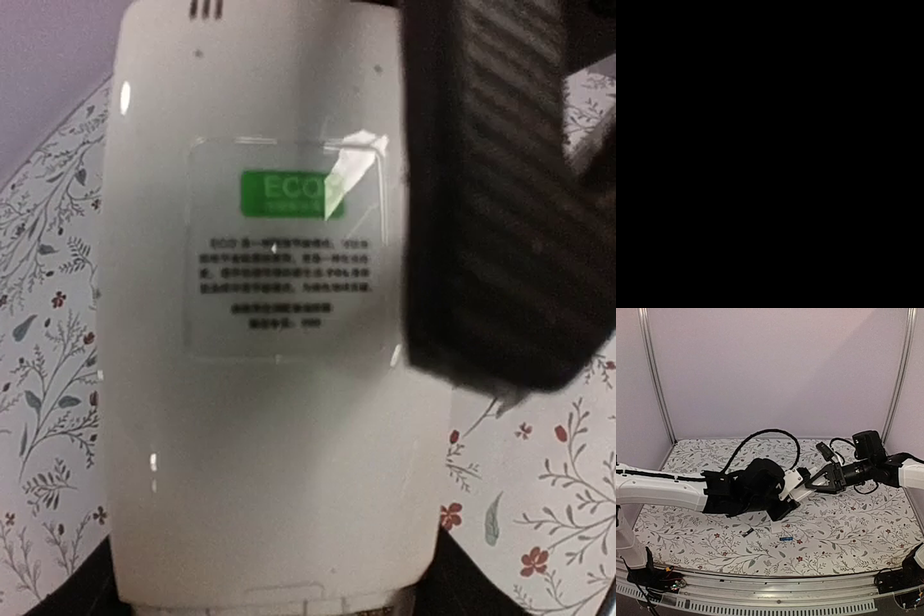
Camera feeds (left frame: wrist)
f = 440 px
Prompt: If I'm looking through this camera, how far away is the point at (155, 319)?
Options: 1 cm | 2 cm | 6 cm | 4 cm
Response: 6 cm

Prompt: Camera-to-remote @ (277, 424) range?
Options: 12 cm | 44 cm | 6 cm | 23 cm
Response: 6 cm

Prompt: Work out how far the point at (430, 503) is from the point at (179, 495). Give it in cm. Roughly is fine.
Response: 4 cm

